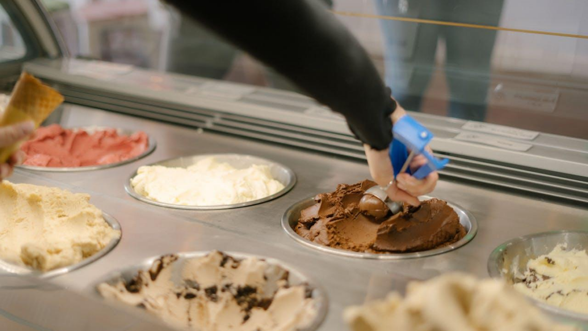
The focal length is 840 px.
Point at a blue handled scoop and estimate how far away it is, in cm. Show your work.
Position in the image: (403, 159)
Edge pixels: (374, 216), (423, 126)
Apparent size = sqrt((423 - 374)**2 + (216 - 126)**2) = 102 px
Actual size ~ 10.1 cm
Distance from the camera = focal length * actual size / apparent size = 840 * 10.1 / 102 = 83.2 cm
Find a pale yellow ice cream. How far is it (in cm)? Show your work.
Position in the image: (452, 308)
Edge pixels: (345, 310), (576, 329)
Apparent size = sqrt((576 - 345)**2 + (329 - 310)**2) = 232 px
Actual size ~ 18.3 cm
Distance from the camera = focal length * actual size / apparent size = 840 * 18.3 / 232 = 66.3 cm
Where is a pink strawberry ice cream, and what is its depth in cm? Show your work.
Position in the image: (82, 146)
Edge pixels: (20, 147), (147, 144)
Apparent size = sqrt((147 - 20)**2 + (147 - 144)**2) = 127 px
Actual size ~ 18.4 cm
Distance from the camera = focal length * actual size / apparent size = 840 * 18.4 / 127 = 121.7 cm
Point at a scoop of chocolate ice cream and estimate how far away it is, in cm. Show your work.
Position in the image: (374, 225)
Edge pixels: (300, 217), (465, 231)
Apparent size = sqrt((465 - 300)**2 + (231 - 217)**2) = 166 px
Actual size ~ 18.5 cm
Distance from the camera = focal length * actual size / apparent size = 840 * 18.5 / 166 = 93.6 cm
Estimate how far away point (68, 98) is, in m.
1.413
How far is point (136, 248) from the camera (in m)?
0.909
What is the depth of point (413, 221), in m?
0.921
